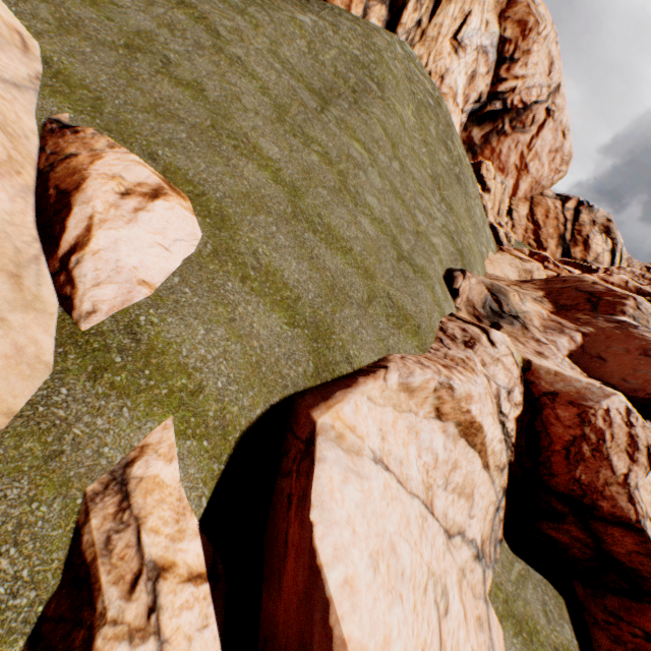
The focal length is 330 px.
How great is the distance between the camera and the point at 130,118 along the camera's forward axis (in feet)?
23.5

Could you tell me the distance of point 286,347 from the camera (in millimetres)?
6477

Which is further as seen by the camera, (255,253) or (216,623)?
(255,253)

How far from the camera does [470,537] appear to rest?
7.78 m

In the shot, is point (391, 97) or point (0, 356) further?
point (391, 97)

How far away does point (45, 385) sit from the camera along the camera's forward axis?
3.84m

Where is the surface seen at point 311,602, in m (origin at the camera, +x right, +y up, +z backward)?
(-0.16, -3.16, -3.71)

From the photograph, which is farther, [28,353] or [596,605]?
[596,605]

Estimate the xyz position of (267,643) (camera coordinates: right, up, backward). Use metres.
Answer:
(-0.75, -4.08, -4.18)

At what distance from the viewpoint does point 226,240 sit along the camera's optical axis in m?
6.70

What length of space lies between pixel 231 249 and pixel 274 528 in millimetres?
5020

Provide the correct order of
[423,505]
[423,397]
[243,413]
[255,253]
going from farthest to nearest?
[423,397]
[255,253]
[423,505]
[243,413]

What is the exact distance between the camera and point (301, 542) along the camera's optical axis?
412 cm

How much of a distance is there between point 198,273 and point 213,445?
299cm

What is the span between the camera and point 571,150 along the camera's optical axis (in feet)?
163

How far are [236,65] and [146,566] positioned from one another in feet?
44.3

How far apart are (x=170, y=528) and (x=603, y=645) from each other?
12681mm

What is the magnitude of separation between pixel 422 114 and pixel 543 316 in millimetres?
15472

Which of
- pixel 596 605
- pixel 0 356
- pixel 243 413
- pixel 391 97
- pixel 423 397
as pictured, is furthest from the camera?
pixel 391 97

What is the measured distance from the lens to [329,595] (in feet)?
12.0

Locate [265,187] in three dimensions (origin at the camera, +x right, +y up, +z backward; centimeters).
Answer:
(-155, 359, -848)

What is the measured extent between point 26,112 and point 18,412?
5.64 meters

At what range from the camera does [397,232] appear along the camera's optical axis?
12.2 meters
